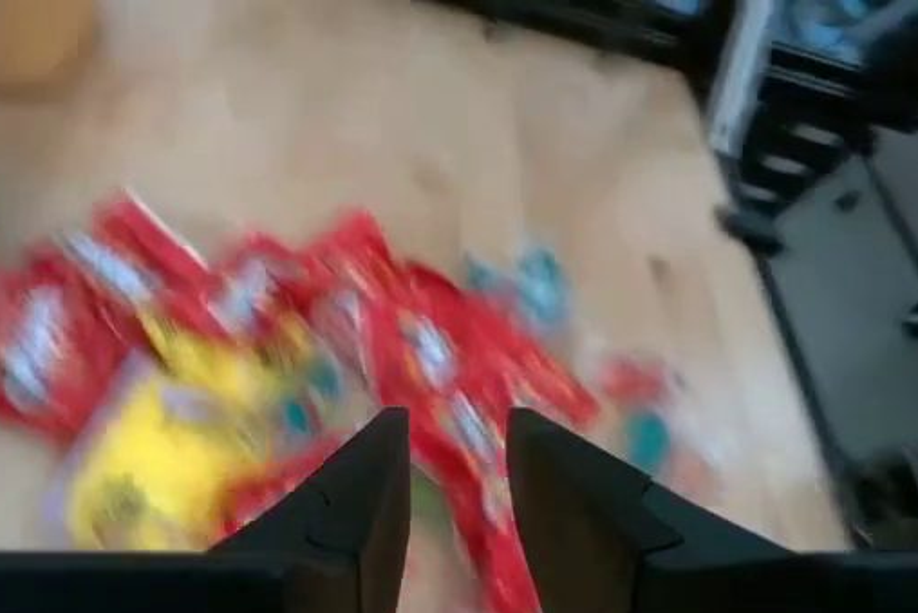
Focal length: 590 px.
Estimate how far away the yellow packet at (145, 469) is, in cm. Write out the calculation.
Actual span ≈ 6.3 cm
Opposite edges: (89, 442), (221, 506)
Span in pixels = √((221 - 89)² + (506 - 442)²) = 147 px
Depth = focal length × actual span / span in pixels = 590 × 6.3 / 147 = 25.3 cm
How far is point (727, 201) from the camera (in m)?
0.487
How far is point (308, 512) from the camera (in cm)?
6.6
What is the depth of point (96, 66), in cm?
37.7
